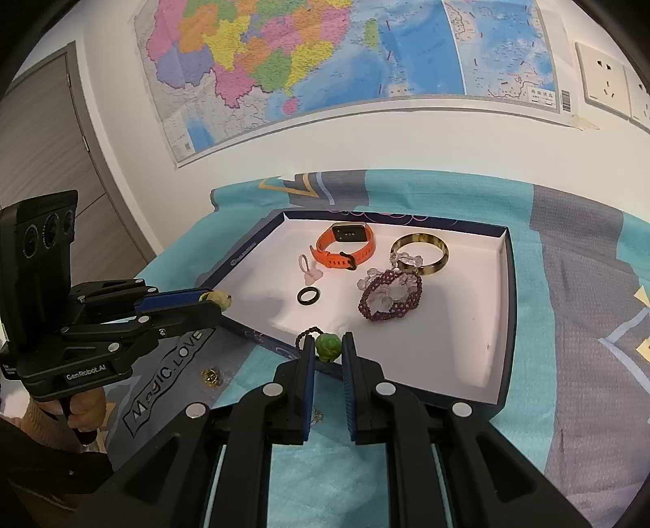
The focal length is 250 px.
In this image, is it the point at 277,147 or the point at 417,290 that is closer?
the point at 417,290

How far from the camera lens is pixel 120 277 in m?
1.053

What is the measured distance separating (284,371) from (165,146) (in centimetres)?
84.5

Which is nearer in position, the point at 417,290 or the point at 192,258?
the point at 417,290

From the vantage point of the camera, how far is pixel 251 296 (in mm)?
271

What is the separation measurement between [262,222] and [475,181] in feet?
1.112

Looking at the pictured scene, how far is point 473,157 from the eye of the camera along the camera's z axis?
264 millimetres

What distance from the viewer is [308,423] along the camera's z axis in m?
0.071

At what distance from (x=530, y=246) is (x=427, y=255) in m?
0.127

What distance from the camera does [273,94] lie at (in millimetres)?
338

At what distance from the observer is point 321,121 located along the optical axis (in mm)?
343

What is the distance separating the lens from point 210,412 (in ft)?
0.218

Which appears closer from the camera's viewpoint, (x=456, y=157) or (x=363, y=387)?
(x=363, y=387)

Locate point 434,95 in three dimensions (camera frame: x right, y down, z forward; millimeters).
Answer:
(140, -241, 234)

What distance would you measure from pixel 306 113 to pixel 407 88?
173 millimetres

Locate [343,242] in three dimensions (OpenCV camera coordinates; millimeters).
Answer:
(20, -47, 300)

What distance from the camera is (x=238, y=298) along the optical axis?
0.275m

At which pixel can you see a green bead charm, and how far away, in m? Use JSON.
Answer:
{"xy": [328, 347], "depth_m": 0.125}
